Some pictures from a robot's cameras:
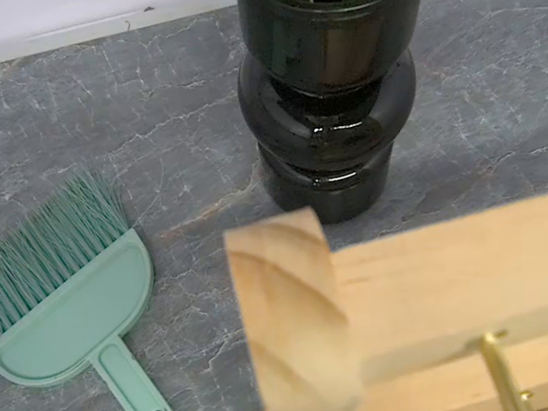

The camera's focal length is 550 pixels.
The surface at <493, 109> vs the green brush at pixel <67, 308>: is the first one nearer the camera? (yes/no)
no
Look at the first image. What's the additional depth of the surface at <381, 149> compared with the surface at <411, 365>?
241 millimeters
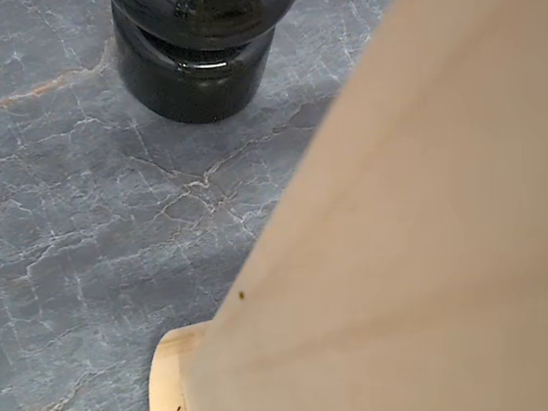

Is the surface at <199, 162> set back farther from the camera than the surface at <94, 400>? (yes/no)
yes
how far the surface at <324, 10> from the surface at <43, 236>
235 millimeters
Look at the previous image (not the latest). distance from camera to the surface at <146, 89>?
455 millimeters
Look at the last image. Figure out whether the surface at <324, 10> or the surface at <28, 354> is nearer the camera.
the surface at <28, 354>
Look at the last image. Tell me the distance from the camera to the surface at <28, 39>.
337 millimeters
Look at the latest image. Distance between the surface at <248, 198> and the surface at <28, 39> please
161 millimeters
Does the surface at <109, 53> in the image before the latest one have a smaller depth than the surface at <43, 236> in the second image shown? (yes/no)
no
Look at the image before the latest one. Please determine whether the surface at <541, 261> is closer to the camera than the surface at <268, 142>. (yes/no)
yes
